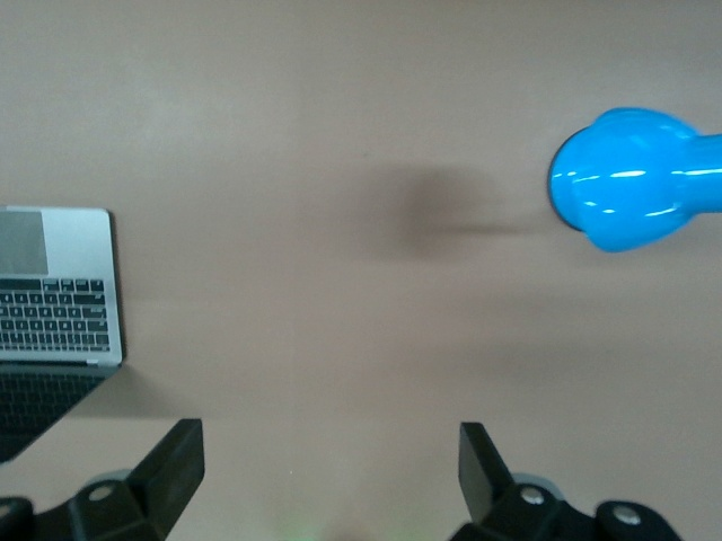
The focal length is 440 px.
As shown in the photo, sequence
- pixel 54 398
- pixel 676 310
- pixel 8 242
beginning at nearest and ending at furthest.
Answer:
1. pixel 54 398
2. pixel 8 242
3. pixel 676 310

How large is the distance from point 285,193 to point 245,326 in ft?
0.62

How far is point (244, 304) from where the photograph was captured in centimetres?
58.7

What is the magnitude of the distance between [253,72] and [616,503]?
1.827ft

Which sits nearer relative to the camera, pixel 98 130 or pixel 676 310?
pixel 98 130

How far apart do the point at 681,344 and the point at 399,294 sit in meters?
0.41

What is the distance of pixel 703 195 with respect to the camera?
0.29 meters

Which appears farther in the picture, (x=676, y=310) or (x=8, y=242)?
(x=676, y=310)

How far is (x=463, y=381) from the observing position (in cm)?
61.6

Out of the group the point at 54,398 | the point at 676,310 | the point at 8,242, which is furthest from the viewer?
the point at 676,310

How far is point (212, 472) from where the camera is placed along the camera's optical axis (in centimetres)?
63.7

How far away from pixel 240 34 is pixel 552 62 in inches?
15.02

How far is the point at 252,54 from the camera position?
525mm

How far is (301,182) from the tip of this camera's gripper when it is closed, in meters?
0.44

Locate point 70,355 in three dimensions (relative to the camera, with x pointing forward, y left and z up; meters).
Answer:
(0.589, 0.399, -0.114)

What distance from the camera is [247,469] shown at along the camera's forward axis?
637 millimetres

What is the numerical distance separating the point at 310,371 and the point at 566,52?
1.730ft

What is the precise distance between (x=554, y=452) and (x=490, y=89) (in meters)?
0.52

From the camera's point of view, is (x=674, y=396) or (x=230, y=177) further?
(x=674, y=396)

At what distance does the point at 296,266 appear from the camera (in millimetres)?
578

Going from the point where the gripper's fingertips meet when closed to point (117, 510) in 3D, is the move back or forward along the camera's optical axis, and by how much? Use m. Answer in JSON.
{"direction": "back", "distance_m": 0.065}

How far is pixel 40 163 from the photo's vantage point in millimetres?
545

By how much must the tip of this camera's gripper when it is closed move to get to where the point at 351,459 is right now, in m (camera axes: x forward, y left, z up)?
(0.473, 0.007, -0.214)

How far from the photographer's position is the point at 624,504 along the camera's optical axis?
0.10 meters

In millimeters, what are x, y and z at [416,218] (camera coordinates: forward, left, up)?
(569, -69, 71)

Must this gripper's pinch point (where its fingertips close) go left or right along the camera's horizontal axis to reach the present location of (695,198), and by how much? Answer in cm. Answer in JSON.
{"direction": "right", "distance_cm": 24.1}

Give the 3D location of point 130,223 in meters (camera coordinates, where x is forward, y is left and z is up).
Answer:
(0.562, 0.303, 0.063)
